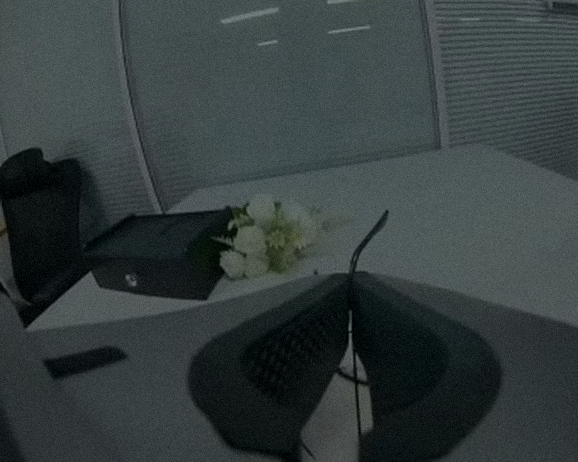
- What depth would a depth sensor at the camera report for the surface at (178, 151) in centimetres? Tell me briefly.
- 88.7 centimetres or so.
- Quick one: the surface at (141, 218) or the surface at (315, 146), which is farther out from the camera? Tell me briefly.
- Looks like the surface at (315, 146).
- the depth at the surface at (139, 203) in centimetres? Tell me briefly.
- I'd estimate 102.5 centimetres.
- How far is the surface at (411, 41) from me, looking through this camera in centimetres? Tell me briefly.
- The depth is 56.6 centimetres.
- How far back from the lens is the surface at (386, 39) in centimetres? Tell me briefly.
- Looks like 58.0 centimetres.
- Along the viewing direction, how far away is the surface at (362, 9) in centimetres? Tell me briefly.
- 54.5 centimetres or so.
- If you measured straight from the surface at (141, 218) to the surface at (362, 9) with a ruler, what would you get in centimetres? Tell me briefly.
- They're about 81.6 centimetres apart.
